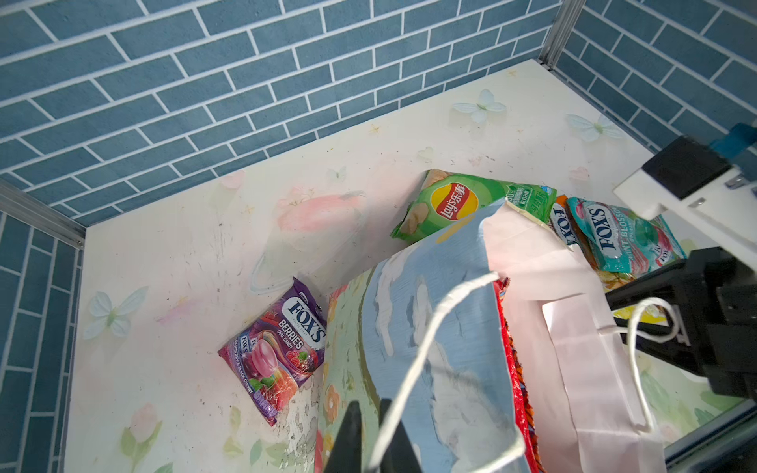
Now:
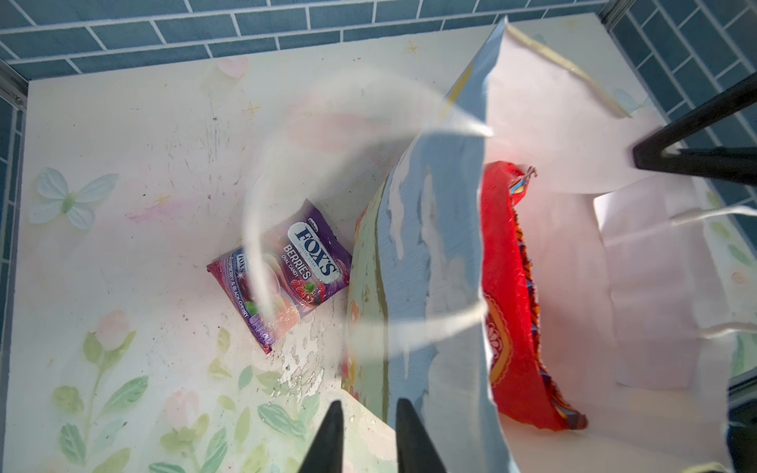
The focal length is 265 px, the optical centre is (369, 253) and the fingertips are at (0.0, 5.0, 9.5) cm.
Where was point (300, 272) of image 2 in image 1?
[294, 343]
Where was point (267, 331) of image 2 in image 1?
[269, 404]
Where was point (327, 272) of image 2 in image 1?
[317, 339]
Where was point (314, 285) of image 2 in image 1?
[307, 353]
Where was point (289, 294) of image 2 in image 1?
[286, 366]
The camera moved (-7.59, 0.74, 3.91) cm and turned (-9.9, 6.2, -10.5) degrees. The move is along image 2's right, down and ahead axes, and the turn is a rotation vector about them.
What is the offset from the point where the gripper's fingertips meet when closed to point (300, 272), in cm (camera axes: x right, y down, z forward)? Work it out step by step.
In image 1: (294, 343)
Lens distortion: small
With the camera's turn undone = (294, 343) rotated by (9.9, -6.2, 10.5) degrees = (254, 279)
Disparity in x = 254 − 300 = -46 px
Pixels from centre = 254 − 369 = -115 px
Depth = (focal length × move right − pixels from centre × move ahead) / disparity = (265 × (-7.59) − (-115) × 3.91) / (-46) = (-2011.35 − (-449.65)) / (-46) = -1561.7 / (-46) = 34.0 cm
Right of the camera = (x − centre x) × depth / focal length = (300 − 369) × 34.0 / 265 = -8.9 cm
Down from the camera = (y − centre y) × depth / focal length = (272 − 253) × 34.0 / 265 = 2.4 cm
Offset = (right, down, depth) − fingertips = (-8.9, 2.4, 34.0) − (0.0, 5.0, 9.5) = (-8.9, -2.6, 24.5) cm
If I closed now, would that point be between the fingertips? no
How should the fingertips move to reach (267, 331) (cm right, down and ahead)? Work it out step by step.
In image 1: (269, 404)
Lens distortion: small
With the camera's turn undone = (269, 404) rotated by (9.9, -6.2, 10.5) degrees = (222, 332)
Disparity in x = 222 − 267 = -45 px
Pixels from centre = 222 − 369 = -147 px
Depth = (focal length × move right − pixels from centre × move ahead) / disparity = (265 × (-7.59) − (-147) × 3.91) / (-45) = (-2011.35 − (-574.77)) / (-45) = -1436.58 / (-45) = 31.9 cm
Right of the camera ≈ -12.3 cm
Down from the camera ≈ 8.8 cm
Offset = (right, down, depth) − fingertips = (-12.3, 8.8, 31.9) − (0.0, 5.0, 9.5) = (-12.3, 3.8, 22.4) cm
If I closed now, would that point be between the fingertips? no
